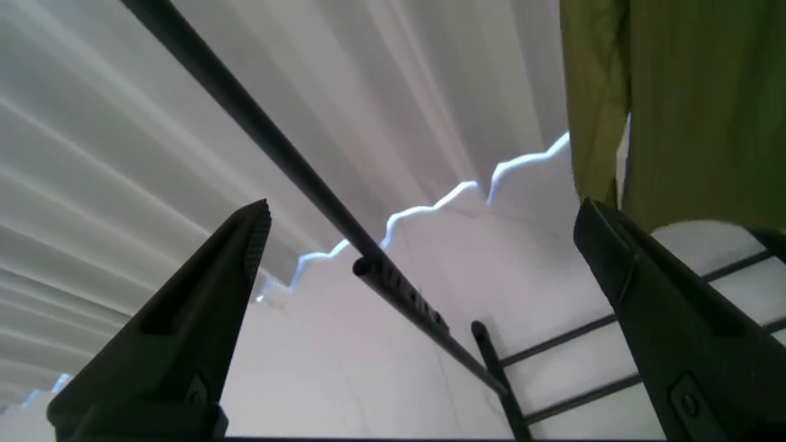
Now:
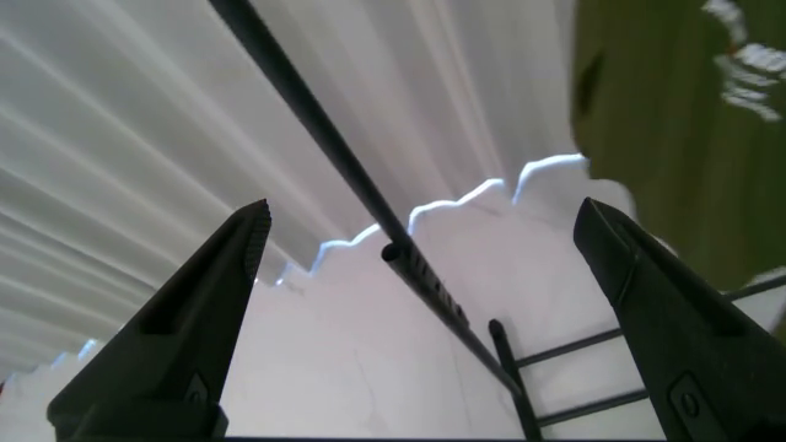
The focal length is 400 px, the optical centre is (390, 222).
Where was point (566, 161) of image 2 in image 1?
[537, 159]
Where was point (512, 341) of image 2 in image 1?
[495, 341]
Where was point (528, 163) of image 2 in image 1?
[499, 164]
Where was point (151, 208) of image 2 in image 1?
[121, 233]
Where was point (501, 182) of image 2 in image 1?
[475, 184]
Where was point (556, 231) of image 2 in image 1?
[534, 230]
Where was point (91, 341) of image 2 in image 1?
[65, 375]
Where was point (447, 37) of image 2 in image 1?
[410, 45]
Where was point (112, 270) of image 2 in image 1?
[83, 300]
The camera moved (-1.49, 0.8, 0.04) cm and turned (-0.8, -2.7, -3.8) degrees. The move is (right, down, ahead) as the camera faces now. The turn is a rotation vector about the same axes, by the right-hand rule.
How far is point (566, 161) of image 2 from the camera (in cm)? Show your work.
In image 1: (537, 159)
Lens distortion: small
Without the rotation = (537, 159) rotated by (0.8, 2.7, 3.8) degrees = (563, 163)
Shift in x = 563 - 566 = -3 px, too small to triangulate
Estimated depth ~ 128.1 cm
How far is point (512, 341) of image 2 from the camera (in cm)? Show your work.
In image 1: (495, 341)
Lens distortion: small
Without the rotation = (495, 341) rotated by (0.8, 2.7, 3.8) degrees = (507, 344)
Shift in x = 507 - 512 = -5 px, too small to triangulate
Estimated depth ~ 104.6 cm
